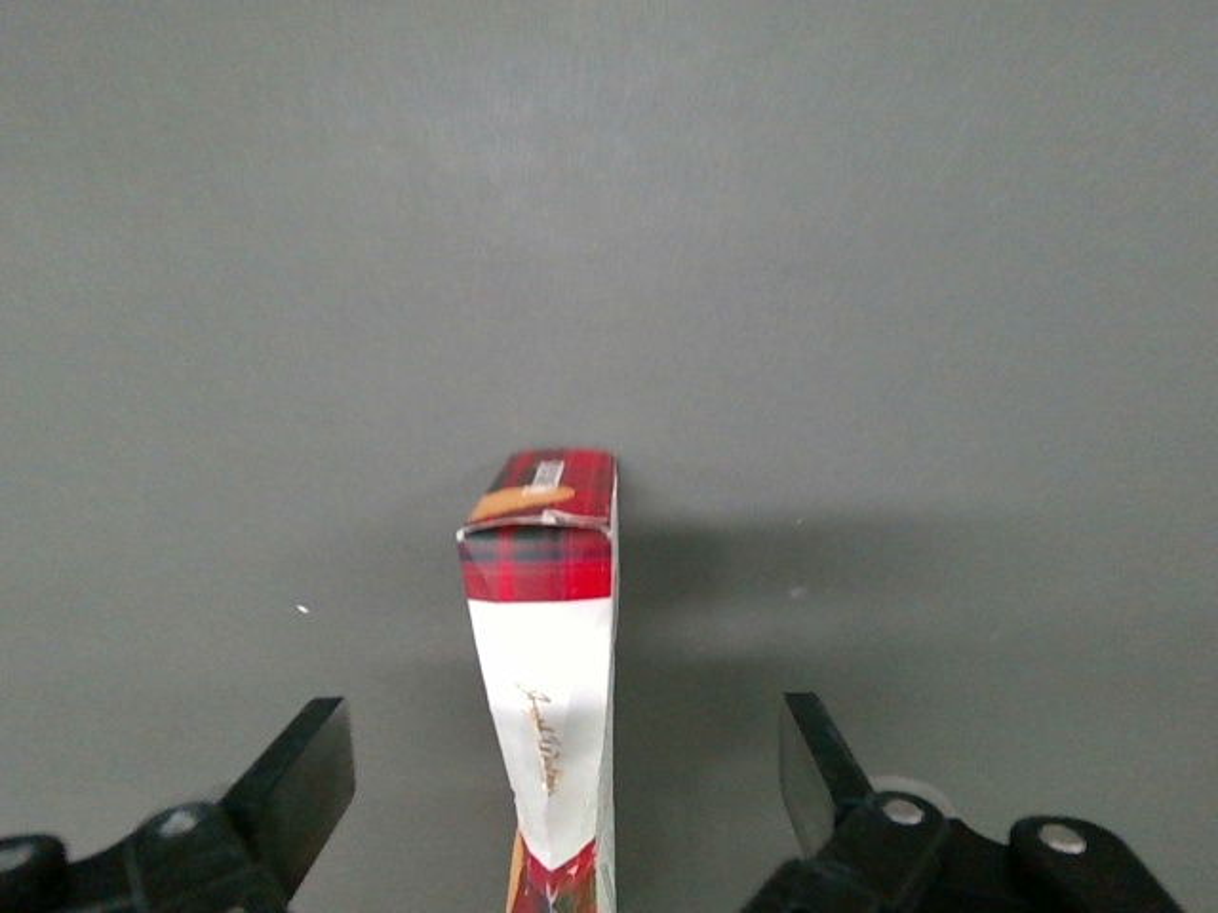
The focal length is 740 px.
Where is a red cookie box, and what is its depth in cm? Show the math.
Location: (549, 655)
Edges: (484, 680), (613, 680)
Apparent size = 613 − 484 = 129 px
True size ≈ 3.7 cm
Depth = focal length × true size / apparent size = 740 × 3.7 / 129 = 21.2 cm
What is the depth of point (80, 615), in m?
0.319
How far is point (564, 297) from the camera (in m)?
0.282
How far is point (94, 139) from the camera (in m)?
0.278
